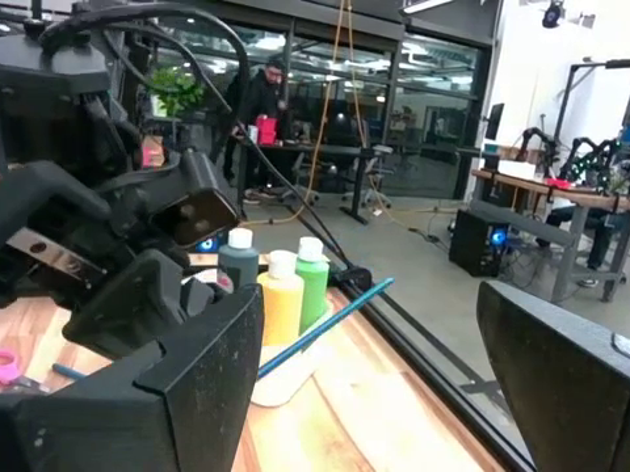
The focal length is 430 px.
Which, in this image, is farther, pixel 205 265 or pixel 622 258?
pixel 622 258

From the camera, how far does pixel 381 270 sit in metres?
3.579

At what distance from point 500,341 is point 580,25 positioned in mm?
5764

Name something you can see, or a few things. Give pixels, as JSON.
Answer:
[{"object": "brush", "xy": [324, 325]}]

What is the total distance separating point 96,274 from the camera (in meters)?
0.213

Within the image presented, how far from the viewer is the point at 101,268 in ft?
0.704

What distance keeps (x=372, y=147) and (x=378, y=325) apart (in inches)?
174.58

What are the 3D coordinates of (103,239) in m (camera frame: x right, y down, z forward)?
(-0.102, 0.002, 0.213)

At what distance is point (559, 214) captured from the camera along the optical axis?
10.572 ft

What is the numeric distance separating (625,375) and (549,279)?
3.833m

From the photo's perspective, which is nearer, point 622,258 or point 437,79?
point 622,258

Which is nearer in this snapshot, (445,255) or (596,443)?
(596,443)

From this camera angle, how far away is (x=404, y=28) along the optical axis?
192.23 inches

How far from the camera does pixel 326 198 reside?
5.311 meters

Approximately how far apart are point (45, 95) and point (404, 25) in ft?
17.518

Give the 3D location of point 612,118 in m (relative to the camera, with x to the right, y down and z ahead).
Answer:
(3.114, -1.231, 4.252)

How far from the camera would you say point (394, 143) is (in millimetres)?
5444

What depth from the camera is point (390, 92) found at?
200.63 inches
